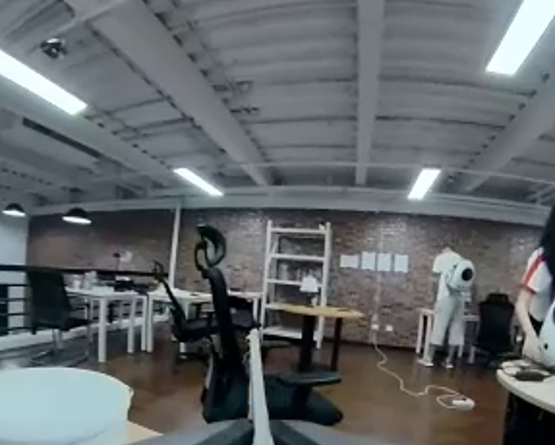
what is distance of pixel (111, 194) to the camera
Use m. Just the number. 5.037
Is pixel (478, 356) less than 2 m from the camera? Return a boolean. False
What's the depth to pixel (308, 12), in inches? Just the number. 76.2
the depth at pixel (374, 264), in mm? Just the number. 4448
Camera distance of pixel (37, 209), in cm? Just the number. 482.1
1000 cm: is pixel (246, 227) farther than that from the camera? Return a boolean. False
